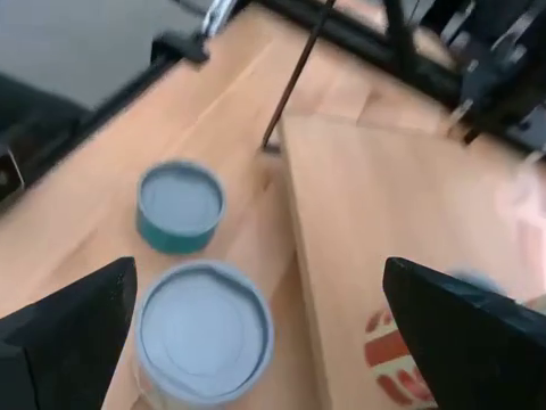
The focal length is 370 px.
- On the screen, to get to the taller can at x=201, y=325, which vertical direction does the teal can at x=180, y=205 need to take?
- Down.
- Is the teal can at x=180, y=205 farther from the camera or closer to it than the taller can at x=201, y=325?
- Farther.
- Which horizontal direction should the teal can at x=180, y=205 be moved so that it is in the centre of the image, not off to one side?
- Right.
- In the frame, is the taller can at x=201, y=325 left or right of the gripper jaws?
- Left.
